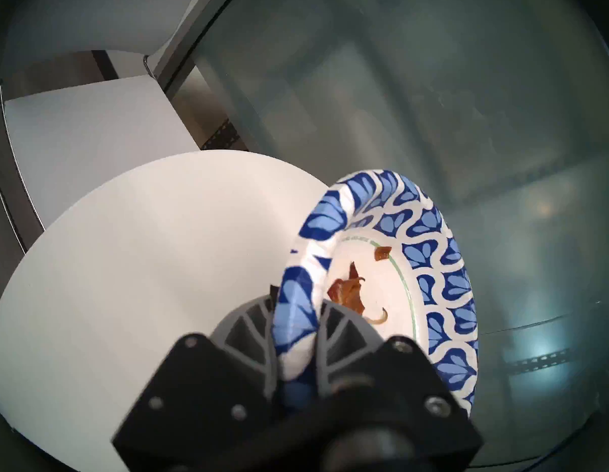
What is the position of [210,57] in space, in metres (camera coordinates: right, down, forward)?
(-0.323, -0.616, 0.753)

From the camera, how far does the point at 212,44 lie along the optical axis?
2.372 feet

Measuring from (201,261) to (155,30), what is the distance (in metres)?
0.654

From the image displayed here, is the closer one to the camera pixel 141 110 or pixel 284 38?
pixel 141 110

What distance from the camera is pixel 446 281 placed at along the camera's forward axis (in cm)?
18.2

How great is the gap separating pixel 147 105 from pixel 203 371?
2.507 feet

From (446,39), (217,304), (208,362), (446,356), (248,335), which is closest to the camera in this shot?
(208,362)

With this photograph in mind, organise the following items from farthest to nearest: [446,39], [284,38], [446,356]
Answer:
1. [284,38]
2. [446,39]
3. [446,356]

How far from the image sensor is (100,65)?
2.892ft

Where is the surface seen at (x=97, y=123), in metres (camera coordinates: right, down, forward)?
(-0.482, -0.260, 0.475)

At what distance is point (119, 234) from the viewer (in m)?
0.236

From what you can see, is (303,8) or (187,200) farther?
(303,8)

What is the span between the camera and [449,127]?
1.886ft

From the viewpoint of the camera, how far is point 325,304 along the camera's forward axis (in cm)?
10.8

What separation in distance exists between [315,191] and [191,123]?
822 mm

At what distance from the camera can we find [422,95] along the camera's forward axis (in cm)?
56.5

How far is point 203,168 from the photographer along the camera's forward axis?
345mm

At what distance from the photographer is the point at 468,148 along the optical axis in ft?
1.892

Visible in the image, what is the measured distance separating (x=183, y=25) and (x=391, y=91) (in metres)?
0.674

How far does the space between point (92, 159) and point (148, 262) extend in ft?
1.323

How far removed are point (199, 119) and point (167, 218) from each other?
0.919 meters

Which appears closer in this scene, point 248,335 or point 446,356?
point 248,335

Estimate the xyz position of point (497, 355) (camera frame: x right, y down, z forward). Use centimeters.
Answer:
(70.6, 43.9, 79.0)
